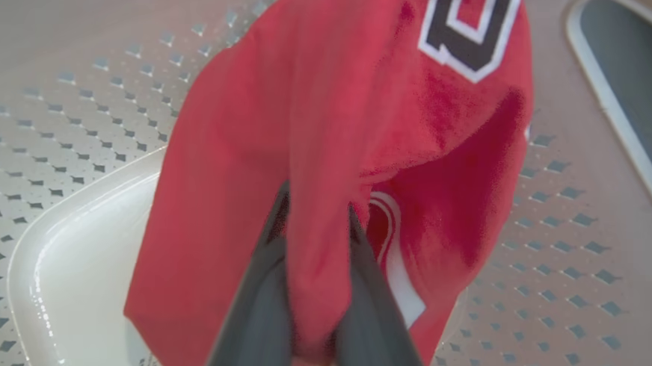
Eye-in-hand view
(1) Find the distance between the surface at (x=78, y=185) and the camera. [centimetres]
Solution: 19.7 cm
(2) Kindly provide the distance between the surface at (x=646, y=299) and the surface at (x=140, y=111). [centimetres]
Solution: 22.3 cm
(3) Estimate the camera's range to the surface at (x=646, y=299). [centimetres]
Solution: 13.3 cm
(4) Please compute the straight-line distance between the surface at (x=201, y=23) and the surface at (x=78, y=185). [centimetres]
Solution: 12.4 cm
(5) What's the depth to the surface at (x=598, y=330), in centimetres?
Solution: 15.0 cm
